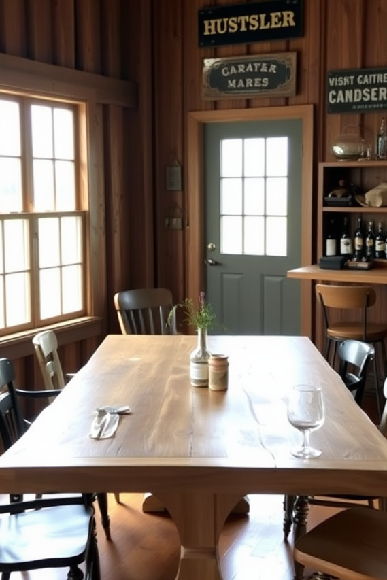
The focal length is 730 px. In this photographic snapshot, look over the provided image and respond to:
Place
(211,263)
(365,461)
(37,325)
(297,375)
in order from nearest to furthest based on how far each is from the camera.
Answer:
(365,461) < (297,375) < (37,325) < (211,263)

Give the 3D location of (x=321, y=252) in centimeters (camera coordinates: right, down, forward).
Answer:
(99, -29, 567)

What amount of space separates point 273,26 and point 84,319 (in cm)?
275

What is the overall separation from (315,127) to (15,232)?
2441mm

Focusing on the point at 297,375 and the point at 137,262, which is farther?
the point at 137,262

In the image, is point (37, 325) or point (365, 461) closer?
point (365, 461)

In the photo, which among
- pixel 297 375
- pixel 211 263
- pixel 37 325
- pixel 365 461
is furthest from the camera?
pixel 211 263

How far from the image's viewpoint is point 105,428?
2.42m

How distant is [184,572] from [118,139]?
167 inches

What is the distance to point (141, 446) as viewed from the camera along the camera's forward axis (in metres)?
2.27

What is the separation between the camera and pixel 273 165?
5.96 meters

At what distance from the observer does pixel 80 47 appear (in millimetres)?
5563

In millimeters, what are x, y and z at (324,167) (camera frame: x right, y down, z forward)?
(1003, -937, 5577)

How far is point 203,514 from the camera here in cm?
243

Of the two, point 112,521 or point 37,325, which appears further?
point 37,325

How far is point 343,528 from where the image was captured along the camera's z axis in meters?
2.46

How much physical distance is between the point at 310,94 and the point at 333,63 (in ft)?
0.93

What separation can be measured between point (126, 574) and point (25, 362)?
2.37 m

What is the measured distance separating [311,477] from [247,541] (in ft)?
4.47

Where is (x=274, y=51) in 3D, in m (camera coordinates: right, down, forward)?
(0.64, -1.90, 5.76)

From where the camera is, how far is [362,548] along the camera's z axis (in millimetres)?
2327

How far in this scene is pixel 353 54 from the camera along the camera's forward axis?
5494 mm

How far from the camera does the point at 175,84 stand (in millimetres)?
6183
